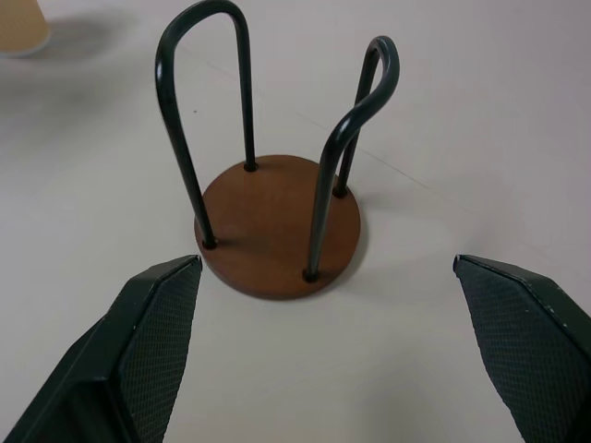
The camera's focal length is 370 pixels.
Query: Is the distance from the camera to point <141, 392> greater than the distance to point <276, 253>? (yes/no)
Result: No
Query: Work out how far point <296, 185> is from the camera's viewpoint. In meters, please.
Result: Approx. 0.246 metres
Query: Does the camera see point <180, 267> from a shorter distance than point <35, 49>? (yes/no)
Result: Yes
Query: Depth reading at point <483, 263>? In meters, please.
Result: Approx. 0.091 metres
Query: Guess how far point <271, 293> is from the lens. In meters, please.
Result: Approx. 0.205 metres
